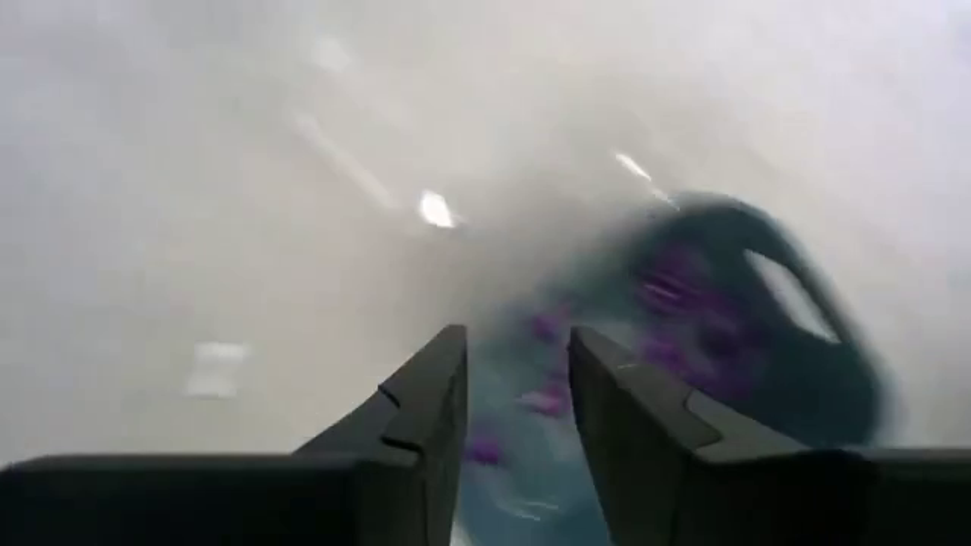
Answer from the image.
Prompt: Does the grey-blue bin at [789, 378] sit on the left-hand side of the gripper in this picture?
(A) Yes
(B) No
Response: (B) No

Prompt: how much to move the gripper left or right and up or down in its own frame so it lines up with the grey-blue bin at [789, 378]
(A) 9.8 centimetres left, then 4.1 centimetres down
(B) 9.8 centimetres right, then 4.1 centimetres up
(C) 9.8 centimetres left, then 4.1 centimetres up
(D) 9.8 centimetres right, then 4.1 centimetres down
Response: (D) 9.8 centimetres right, then 4.1 centimetres down

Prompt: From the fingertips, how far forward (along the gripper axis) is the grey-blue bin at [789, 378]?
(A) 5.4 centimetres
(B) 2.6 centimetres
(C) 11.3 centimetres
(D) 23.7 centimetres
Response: (A) 5.4 centimetres

